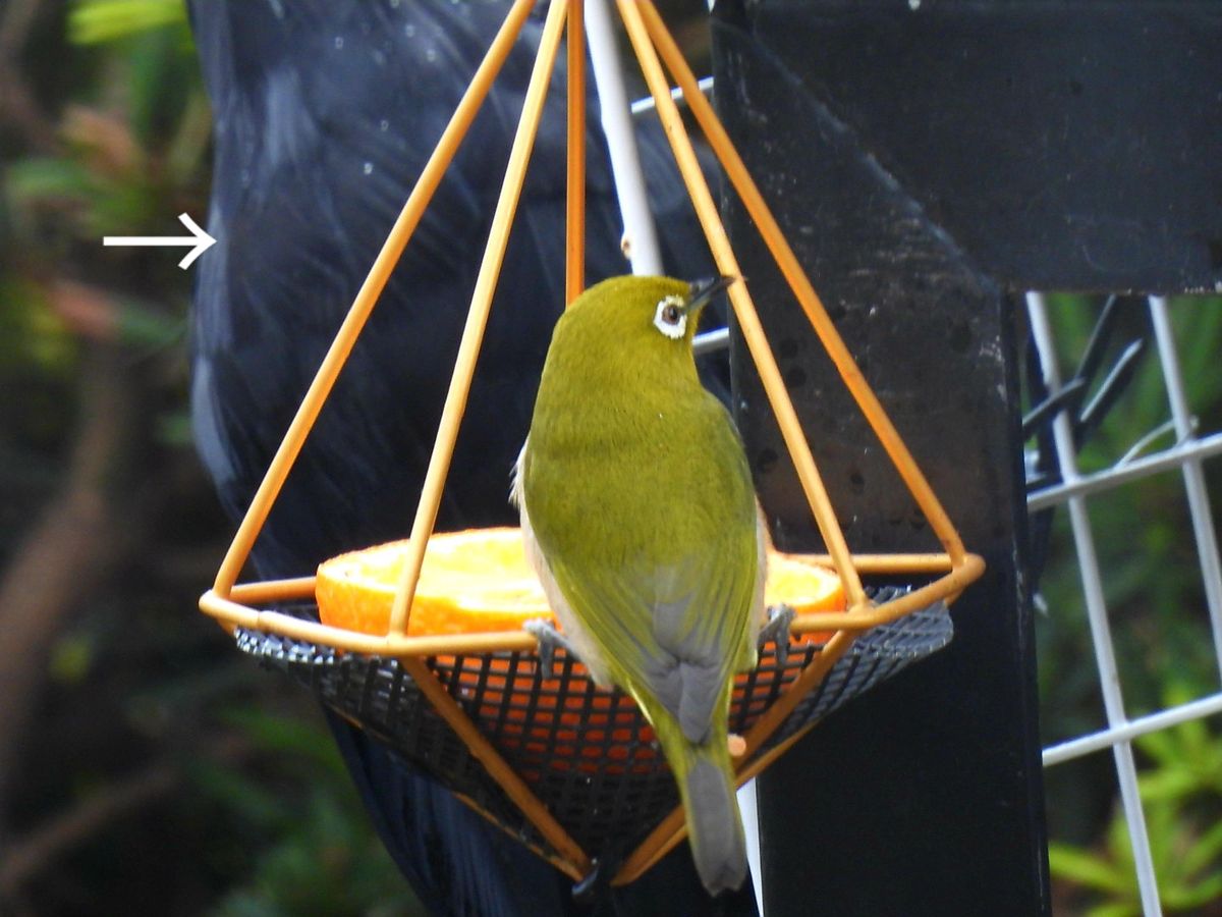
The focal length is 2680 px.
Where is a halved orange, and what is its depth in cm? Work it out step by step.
Location: (497, 583)
Opposite edges: (314, 587), (838, 583)
Apparent size = √((838 − 314)² + (587 − 583)²) = 524 px
Physical size ≈ 8.9 cm
Distance = focal length × physical size / apparent size = 2680 × 8.9 / 524 = 45.5 cm
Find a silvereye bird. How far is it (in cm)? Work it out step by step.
Location: (650, 536)
Opposite edges: (606, 281), (714, 893)
Apparent size = √((714 − 606)² + (893 − 281)²) = 621 px
Physical size ≈ 10.2 cm
Distance = focal length × physical size / apparent size = 2680 × 10.2 / 621 = 44.0 cm
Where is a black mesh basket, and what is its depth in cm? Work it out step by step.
Location: (574, 722)
Opposite edges: (252, 654), (951, 635)
Apparent size = √((951 − 252)² + (654 − 635)²) = 699 px
Physical size ≈ 11.5 cm
Distance = focal length × physical size / apparent size = 2680 × 11.5 / 699 = 44.1 cm
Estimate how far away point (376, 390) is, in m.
0.701
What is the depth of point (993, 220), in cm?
48.1
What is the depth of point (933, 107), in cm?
48.3
